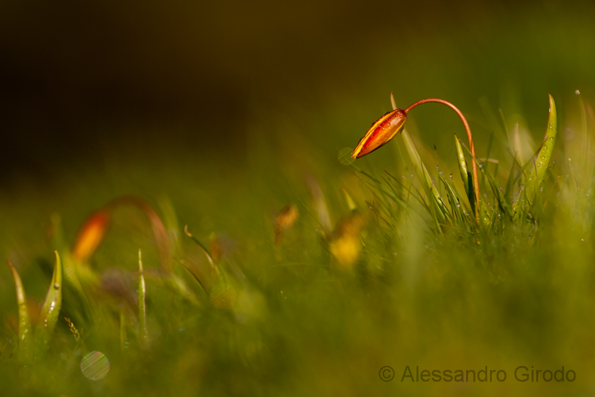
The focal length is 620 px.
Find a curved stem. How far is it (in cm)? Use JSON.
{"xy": [471, 145], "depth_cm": 26.6}
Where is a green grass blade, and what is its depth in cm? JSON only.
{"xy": [543, 155], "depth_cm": 26.3}
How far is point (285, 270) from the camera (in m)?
0.273
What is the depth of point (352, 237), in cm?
27.5
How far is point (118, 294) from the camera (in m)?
0.300
